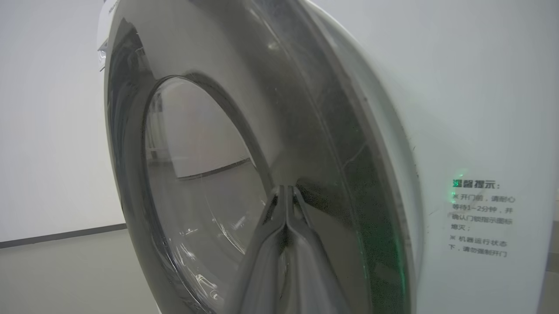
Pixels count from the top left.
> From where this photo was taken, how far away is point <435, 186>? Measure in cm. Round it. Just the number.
11
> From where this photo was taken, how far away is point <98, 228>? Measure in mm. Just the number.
1189
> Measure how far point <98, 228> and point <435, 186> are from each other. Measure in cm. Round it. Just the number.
161
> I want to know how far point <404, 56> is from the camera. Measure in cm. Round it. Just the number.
11
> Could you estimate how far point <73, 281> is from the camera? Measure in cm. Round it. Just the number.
78
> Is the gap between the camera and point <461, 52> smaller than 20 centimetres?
Yes
